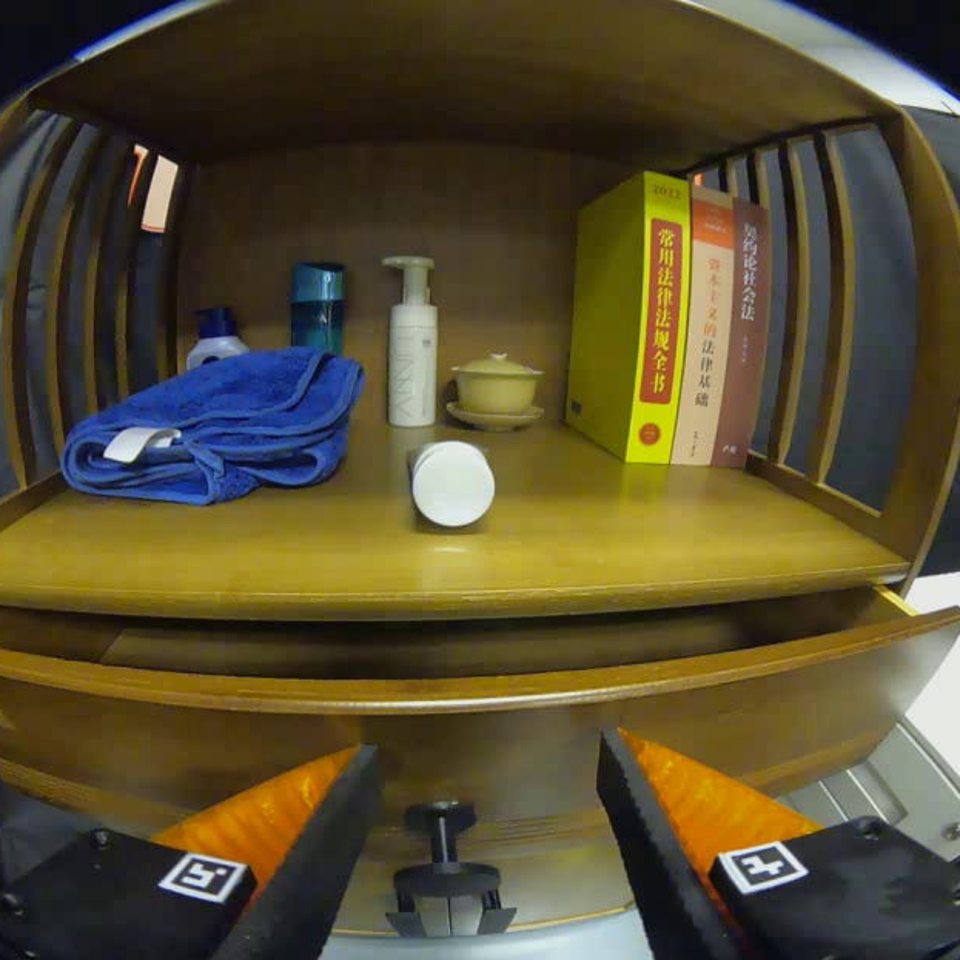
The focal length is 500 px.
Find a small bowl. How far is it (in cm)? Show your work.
Position in the image: (495, 381)
Opposite edges: (458, 384), (535, 384)
Apparent span = 535 − 458 = 77 px
Physical span ≈ 6.7 cm
Depth = focal length × physical span ÷ apparent span = 500 × 6.7 ÷ 77 = 43.5 cm
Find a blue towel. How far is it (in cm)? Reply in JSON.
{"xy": [256, 404], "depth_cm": 26.6}
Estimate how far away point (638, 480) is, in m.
0.326
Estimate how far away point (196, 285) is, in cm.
38.8
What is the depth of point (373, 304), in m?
0.434
